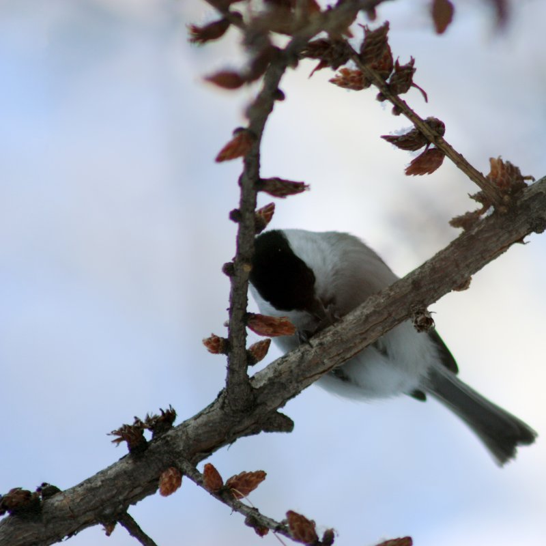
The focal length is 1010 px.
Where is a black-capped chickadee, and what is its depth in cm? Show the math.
Position in the image: (393, 356)
Edge pixels: (256, 237), (514, 450)
Span in pixels = √((514 - 256)² + (450 - 237)²) = 335 px
Real span ≈ 11.2 cm
Depth = focal length × real span / span in pixels = 1010 × 11.2 / 335 = 33.8 cm
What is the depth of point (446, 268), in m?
0.267
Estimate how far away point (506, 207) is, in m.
0.259
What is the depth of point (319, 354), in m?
0.270
